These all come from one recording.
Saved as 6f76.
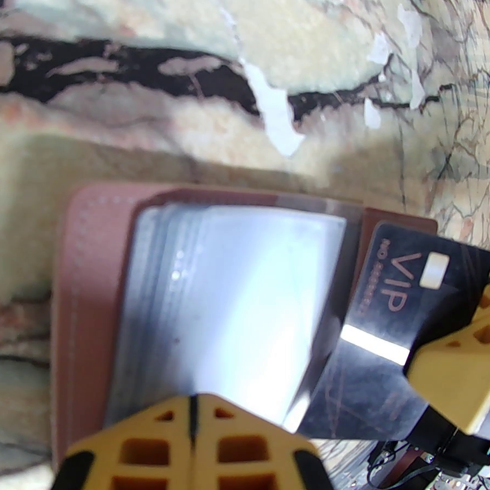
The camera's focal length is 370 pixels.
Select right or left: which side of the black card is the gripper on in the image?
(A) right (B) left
B
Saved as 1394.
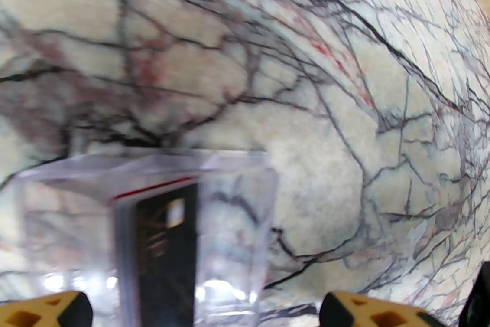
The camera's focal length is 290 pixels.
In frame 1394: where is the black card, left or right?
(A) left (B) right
A
